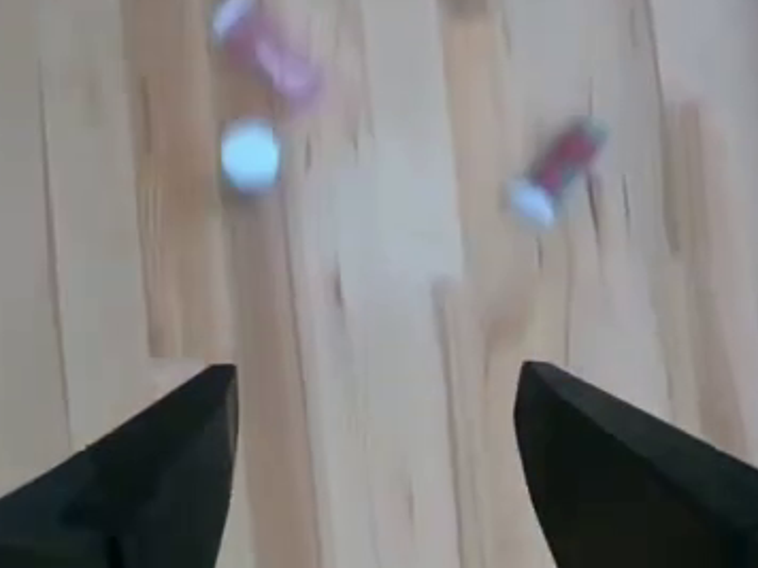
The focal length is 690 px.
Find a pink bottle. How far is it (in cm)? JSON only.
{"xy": [248, 30], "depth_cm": 37.2}
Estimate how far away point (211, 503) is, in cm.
8.9
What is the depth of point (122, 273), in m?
0.361
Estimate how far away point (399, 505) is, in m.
0.372
